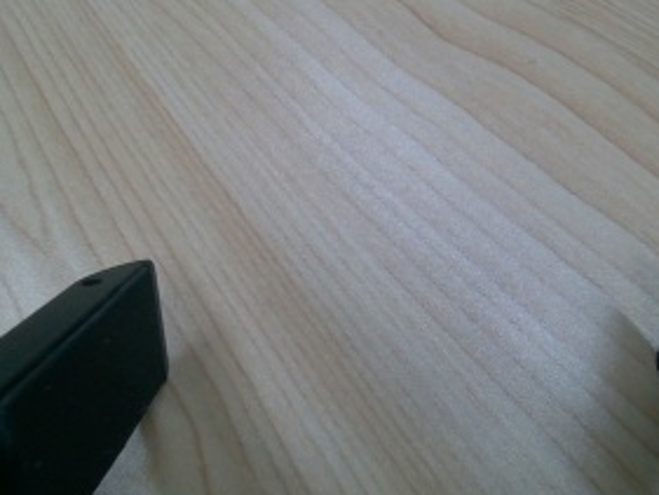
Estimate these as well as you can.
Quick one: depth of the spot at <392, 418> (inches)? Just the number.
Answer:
3.6
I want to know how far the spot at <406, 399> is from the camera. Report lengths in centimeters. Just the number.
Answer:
9.3
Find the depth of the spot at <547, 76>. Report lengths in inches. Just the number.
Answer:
4.9
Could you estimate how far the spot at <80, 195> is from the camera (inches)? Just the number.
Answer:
4.6
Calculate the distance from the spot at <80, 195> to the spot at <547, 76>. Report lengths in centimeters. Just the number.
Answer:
11.6
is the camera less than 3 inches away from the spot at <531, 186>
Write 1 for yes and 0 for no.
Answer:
0
